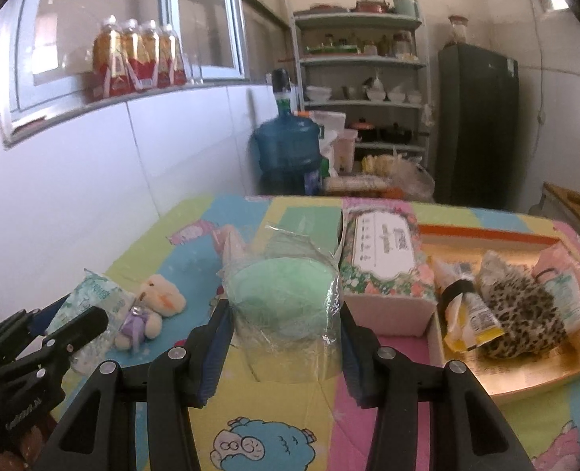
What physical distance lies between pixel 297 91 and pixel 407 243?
5.841ft

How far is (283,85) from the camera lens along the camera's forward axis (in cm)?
81.5

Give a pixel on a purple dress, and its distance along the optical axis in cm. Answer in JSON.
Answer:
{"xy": [132, 324], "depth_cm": 19.8}

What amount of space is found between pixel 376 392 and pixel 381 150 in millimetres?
2000

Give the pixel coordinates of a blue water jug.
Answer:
[288, 149]

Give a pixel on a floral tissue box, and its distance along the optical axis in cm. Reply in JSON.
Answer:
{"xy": [385, 256], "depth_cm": 20.0}

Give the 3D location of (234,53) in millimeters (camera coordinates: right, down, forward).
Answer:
(-255, -861, 898)

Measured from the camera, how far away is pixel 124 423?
4.4 centimetres

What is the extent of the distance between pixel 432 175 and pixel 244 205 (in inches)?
79.98

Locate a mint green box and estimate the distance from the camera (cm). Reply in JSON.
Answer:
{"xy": [301, 224], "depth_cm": 24.3}

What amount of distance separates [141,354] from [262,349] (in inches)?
7.35

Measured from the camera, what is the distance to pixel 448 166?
158.8 cm

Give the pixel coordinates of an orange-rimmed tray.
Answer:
(528, 376)

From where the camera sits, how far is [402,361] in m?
0.07

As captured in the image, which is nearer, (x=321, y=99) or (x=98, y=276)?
(x=98, y=276)

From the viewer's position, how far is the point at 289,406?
6.07 inches

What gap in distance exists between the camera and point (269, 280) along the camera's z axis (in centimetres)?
10.3

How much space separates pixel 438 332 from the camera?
0.502 ft

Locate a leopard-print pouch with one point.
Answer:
[524, 320]

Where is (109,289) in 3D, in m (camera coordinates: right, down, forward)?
(-0.122, 0.036, 0.131)

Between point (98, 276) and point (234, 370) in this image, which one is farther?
point (234, 370)

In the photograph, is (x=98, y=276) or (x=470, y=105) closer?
(x=98, y=276)

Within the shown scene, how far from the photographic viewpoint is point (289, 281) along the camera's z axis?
10.0cm
